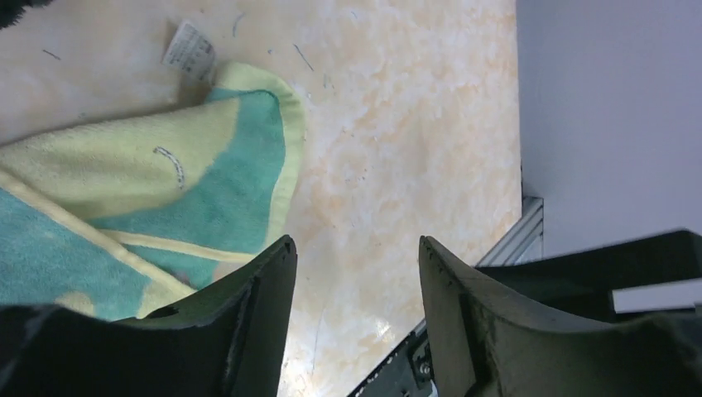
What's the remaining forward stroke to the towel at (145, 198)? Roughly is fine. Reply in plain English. About 47 mm, forward only.
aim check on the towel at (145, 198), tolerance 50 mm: No.
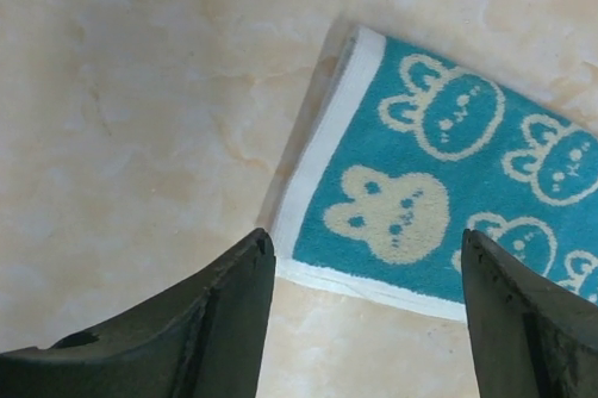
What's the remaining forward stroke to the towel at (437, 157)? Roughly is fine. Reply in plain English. About 95 mm, forward only.
